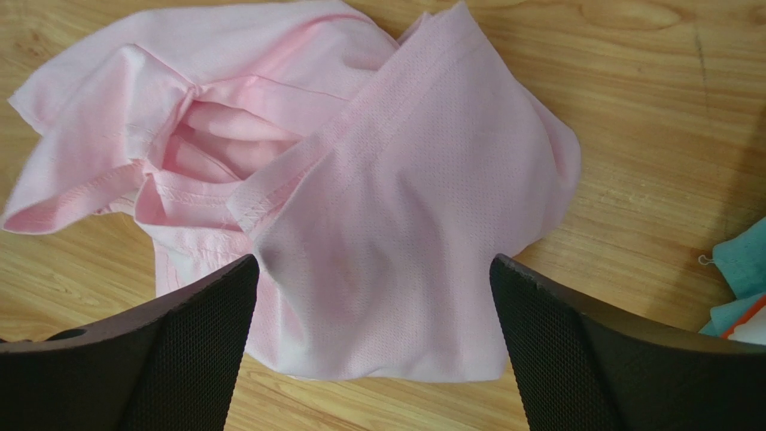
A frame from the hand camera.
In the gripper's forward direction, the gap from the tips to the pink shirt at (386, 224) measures 0.7 inches.
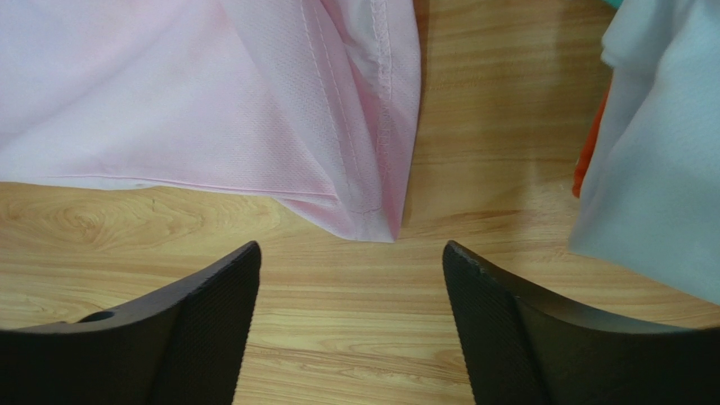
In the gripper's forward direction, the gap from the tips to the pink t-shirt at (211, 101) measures 3.6 inches.
